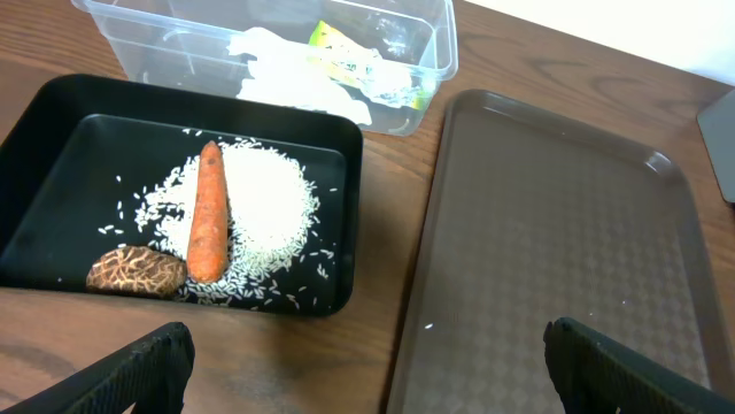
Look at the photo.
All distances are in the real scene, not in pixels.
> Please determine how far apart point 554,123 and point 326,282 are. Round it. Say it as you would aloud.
fourteen inches
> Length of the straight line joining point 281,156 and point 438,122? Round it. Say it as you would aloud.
seven inches
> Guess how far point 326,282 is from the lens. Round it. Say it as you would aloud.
twelve inches
